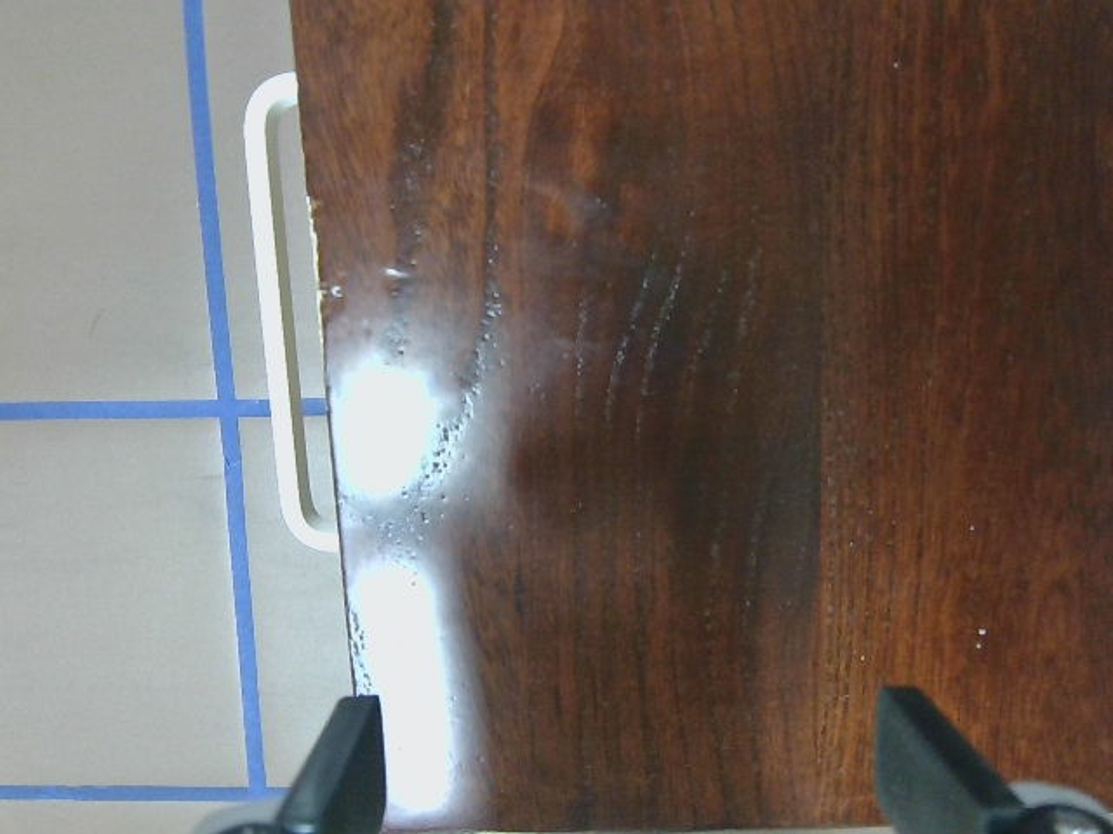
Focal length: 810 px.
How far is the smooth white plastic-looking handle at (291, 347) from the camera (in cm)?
28.2
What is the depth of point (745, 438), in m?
0.237
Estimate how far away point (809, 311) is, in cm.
23.1
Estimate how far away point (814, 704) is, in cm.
24.9
